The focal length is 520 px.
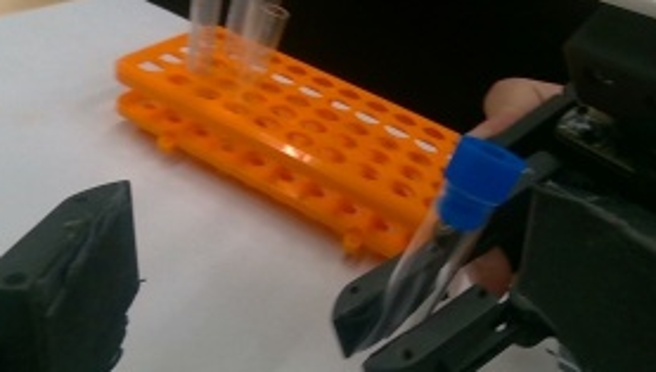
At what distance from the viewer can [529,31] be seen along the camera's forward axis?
0.923 m

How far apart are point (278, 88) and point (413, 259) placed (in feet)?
0.800

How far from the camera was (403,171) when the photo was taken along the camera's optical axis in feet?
1.059

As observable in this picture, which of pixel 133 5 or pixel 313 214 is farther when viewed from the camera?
pixel 133 5

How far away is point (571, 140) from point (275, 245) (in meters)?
0.178

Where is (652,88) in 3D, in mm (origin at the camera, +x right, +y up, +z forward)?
(83, 25, 141)

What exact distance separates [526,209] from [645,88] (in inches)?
1.98

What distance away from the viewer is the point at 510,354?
0.293 m

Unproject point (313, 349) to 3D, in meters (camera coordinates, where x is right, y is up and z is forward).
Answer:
(-0.007, -0.082, 0.254)

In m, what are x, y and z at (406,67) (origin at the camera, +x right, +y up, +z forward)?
(0.152, 0.235, 1.054)

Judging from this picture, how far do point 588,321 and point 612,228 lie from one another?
0.016m

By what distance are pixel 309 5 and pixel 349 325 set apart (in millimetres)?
1057

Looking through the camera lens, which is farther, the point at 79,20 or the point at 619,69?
the point at 79,20

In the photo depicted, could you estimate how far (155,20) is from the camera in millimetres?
509

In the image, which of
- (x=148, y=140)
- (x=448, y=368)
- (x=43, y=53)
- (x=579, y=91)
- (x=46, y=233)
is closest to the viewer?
(x=46, y=233)

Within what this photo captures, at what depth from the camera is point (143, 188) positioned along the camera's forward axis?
0.308m

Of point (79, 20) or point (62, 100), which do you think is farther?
point (79, 20)

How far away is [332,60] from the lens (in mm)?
1136

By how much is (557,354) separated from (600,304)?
0.825 feet

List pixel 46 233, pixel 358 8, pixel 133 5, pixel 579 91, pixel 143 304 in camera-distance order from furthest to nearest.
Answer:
pixel 358 8 → pixel 133 5 → pixel 143 304 → pixel 579 91 → pixel 46 233

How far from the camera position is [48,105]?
0.344 metres

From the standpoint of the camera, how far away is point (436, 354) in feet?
0.440

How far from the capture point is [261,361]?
0.238m
